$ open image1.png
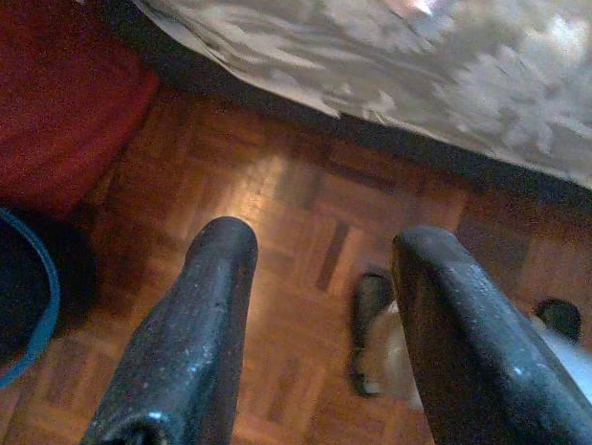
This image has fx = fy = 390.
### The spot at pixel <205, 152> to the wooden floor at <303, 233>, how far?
0.230 m

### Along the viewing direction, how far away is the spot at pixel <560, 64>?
0.298 m

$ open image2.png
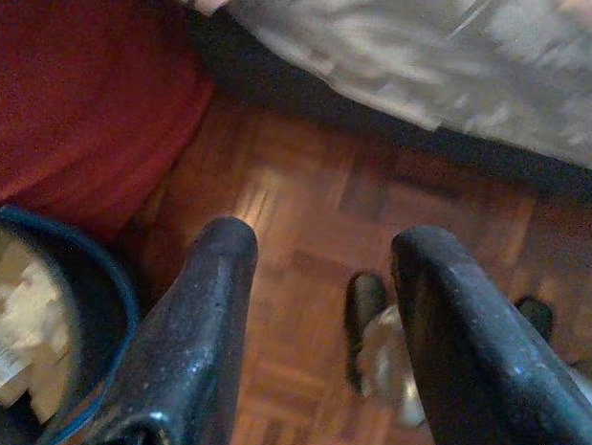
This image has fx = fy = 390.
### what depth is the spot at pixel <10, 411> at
0.440 m

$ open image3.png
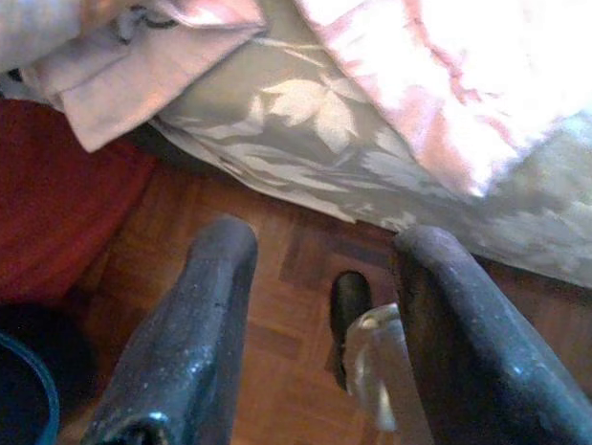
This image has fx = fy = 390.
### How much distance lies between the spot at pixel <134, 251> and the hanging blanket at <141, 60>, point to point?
0.468 m

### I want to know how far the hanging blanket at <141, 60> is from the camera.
0.271 m

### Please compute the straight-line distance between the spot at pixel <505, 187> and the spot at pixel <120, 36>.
0.299 m

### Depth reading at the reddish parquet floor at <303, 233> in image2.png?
0.653 m

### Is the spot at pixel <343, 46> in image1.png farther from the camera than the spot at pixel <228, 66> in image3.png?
yes

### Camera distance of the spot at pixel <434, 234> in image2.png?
0.092 m

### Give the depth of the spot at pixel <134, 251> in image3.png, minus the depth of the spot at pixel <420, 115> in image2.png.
0.196 m

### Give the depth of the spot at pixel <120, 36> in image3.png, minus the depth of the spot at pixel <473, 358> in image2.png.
0.196 m

